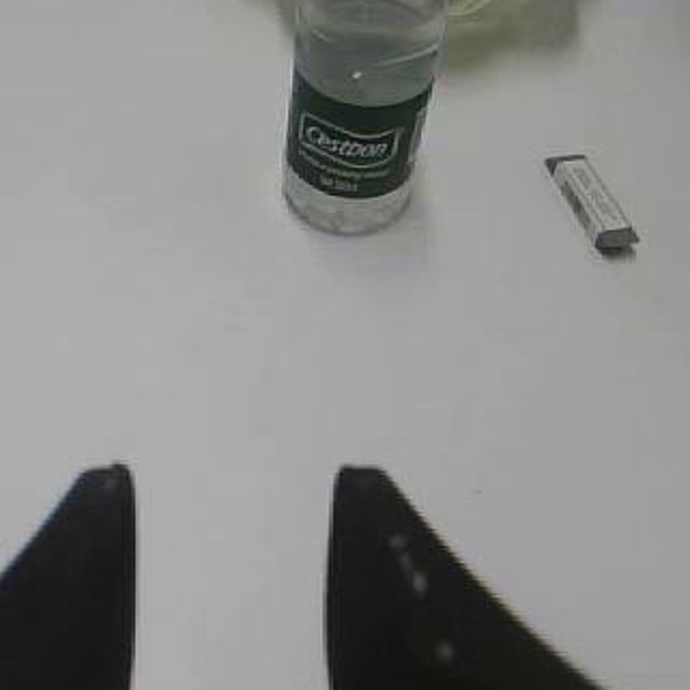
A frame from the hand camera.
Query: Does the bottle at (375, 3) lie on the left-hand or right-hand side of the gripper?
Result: right
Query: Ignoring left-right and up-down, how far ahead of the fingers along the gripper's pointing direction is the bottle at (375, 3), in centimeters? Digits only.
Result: 30.3
